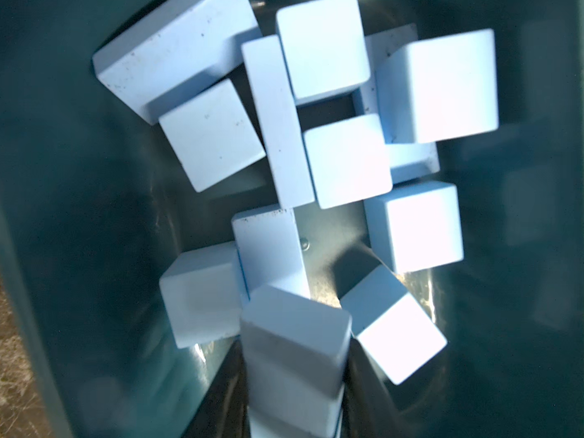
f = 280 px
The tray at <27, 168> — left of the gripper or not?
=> yes
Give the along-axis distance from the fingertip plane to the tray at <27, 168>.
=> approximately 11 millimetres
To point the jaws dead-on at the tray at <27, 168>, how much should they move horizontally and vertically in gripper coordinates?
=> left 74 millimetres, up 58 millimetres
